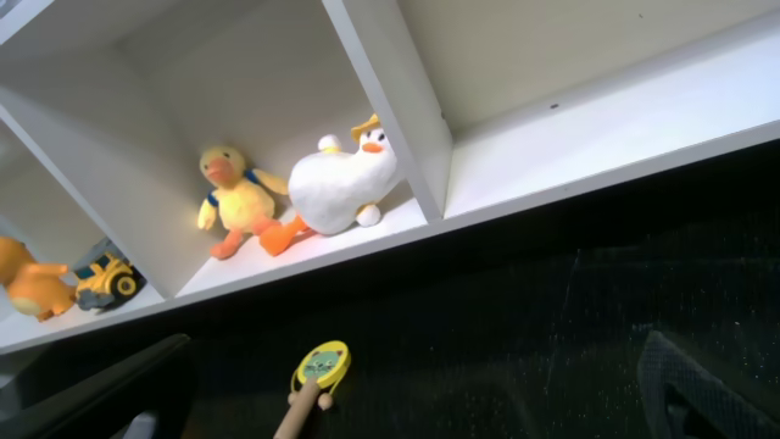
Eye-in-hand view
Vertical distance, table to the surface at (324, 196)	13.1 cm
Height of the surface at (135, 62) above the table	31.6 cm
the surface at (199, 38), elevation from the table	30.3 cm
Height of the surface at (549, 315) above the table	0.0 cm
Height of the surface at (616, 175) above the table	8.1 cm
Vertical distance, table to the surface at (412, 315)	0.0 cm
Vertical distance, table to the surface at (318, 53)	23.4 cm
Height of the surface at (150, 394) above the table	19.6 cm
